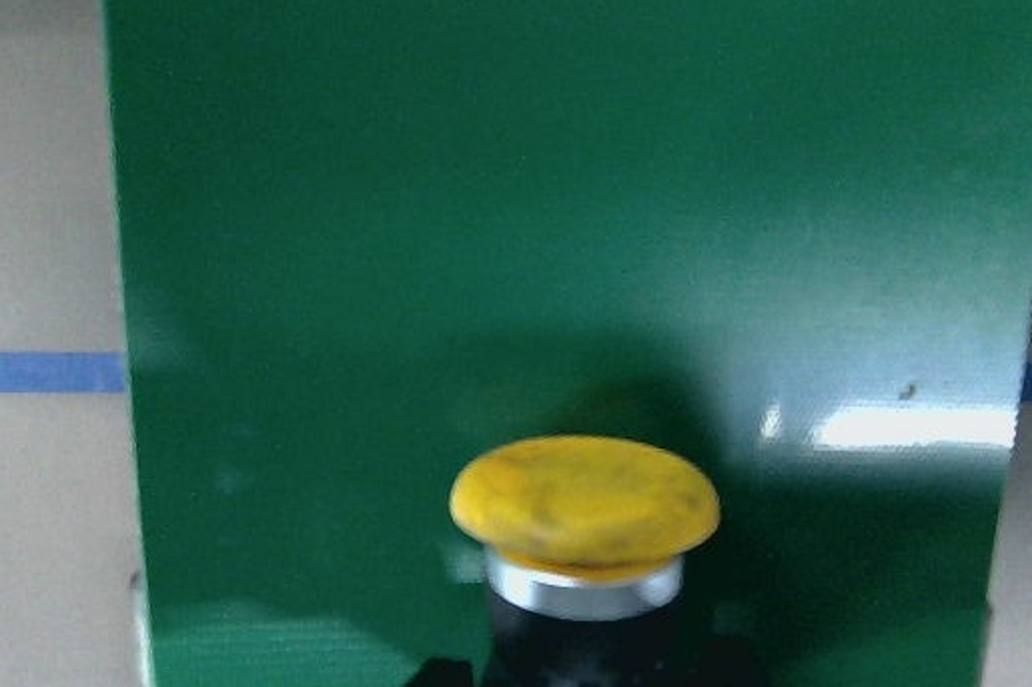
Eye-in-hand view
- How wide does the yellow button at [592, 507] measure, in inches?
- 0.8 inches
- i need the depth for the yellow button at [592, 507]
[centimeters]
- 13.4 centimeters
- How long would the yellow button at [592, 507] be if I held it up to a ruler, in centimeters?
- 4.0 centimeters
